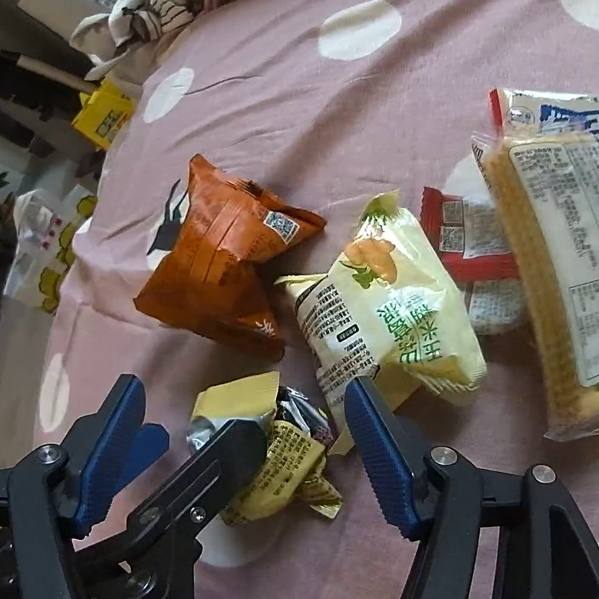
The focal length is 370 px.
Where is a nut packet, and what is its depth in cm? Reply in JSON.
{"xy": [205, 287], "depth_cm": 16.3}
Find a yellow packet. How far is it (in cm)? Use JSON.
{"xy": [292, 472], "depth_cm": 12.2}
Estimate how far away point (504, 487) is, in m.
0.06
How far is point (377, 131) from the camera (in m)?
0.19
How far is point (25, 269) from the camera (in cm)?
73.3
